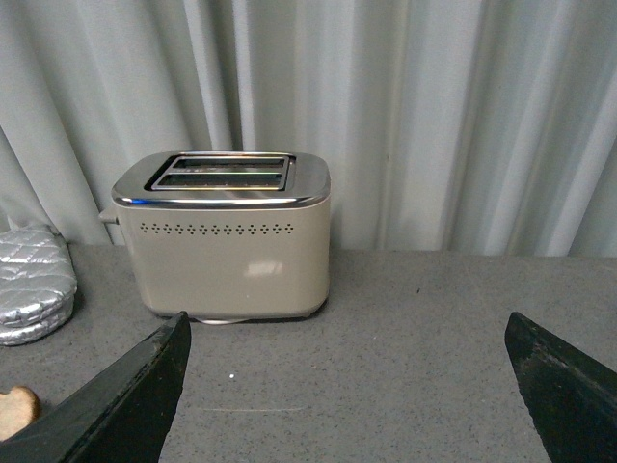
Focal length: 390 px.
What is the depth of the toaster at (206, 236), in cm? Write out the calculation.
Physical size ≈ 23.4 cm
Endpoints: (123, 235), (328, 239)
Size in the image = √((328 − 123)² + (239 − 235)²) = 205 px
Distance from the camera = focal length × physical size ÷ size in the image = 390 × 23.4 ÷ 205 = 44.5 cm
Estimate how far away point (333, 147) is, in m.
0.595
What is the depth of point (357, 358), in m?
0.447
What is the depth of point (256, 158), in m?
0.507
